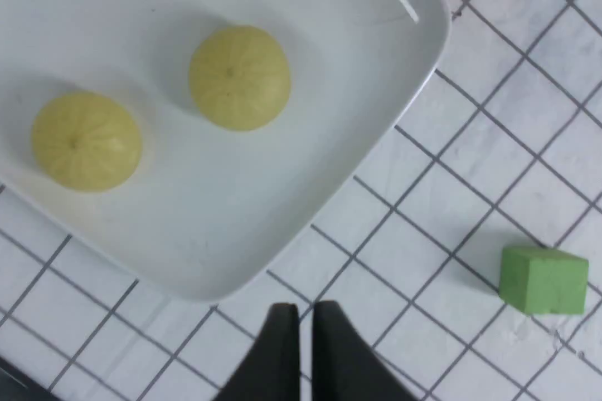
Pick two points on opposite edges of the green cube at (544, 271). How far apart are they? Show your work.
Real size: about 3.8 cm
Edge pixels: (541, 313), (546, 248)
Size in pixels = sqrt((546 - 541)^2 + (313 - 248)^2) = 65 px
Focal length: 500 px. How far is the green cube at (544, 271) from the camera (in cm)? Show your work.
Distance = focal length * real size / size in pixels = 500 * 3.8 / 65 = 29.2 cm
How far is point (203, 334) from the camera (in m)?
0.32
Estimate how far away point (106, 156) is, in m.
0.26
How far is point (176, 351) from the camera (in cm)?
31.8
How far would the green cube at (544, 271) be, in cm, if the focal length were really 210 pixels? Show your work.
Distance = focal length * real size / size in pixels = 210 * 3.8 / 65 = 12.3 cm
